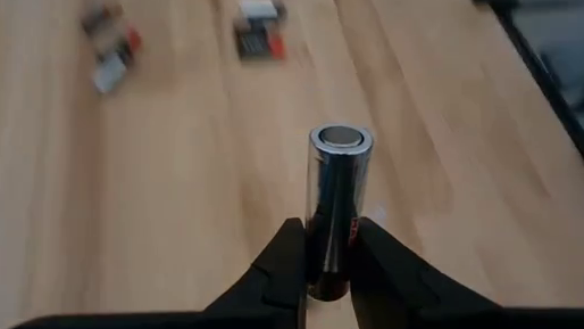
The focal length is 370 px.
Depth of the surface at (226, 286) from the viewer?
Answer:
0.269 meters.
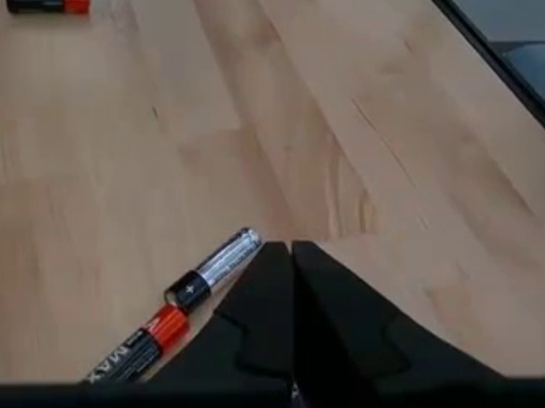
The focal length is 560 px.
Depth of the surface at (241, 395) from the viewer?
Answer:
0.036 meters.
